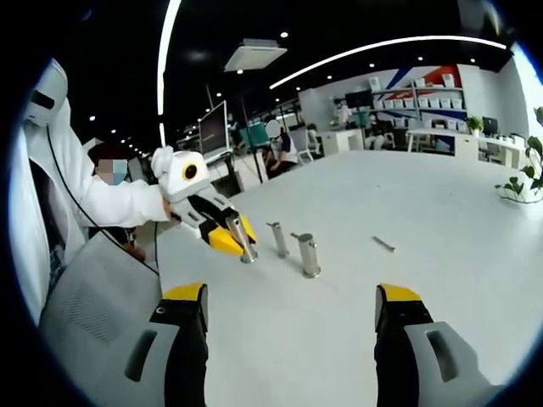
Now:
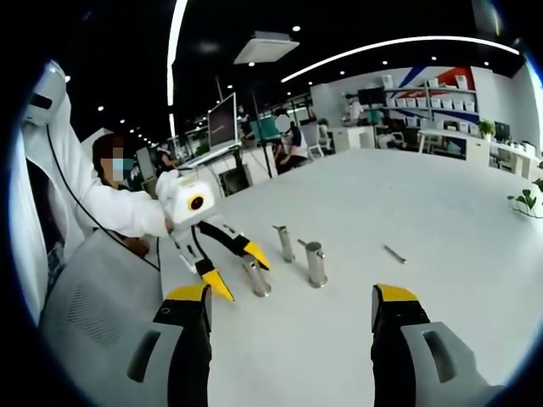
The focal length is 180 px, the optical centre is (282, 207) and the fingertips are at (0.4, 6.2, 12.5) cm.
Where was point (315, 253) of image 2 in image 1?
[307, 244]
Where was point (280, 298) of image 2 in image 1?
[276, 290]
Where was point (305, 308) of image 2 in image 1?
[300, 298]
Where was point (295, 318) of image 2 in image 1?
[291, 308]
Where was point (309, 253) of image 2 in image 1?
[301, 244]
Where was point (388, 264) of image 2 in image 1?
[377, 254]
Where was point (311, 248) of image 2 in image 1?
[304, 238]
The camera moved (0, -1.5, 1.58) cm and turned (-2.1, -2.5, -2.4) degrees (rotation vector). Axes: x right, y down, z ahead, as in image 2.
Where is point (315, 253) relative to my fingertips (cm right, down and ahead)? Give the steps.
Same point in image 1: (307, 244)
Lens distortion: too large to triangulate
Depth ≈ 19.8 cm
Right of the camera ≈ 3.7 cm
Down from the camera ≈ 5.3 cm
Offset = (right, down, depth) - fingertips = (3.7, 5.3, 19.8) - (0.4, 6.2, 12.5) = (3.3, -0.9, 7.3) cm
Between the fingers? no
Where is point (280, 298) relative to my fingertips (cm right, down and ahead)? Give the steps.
Same point in image 1: (276, 290)
Lens distortion: too large to triangulate
Depth ≈ 21.6 cm
Right of the camera ≈ -0.3 cm
Down from the camera ≈ 12.2 cm
Offset = (right, down, depth) - fingertips = (-0.3, 12.2, 21.6) - (0.4, 6.2, 12.5) = (-0.7, 6.0, 9.1) cm
Between the fingers? no
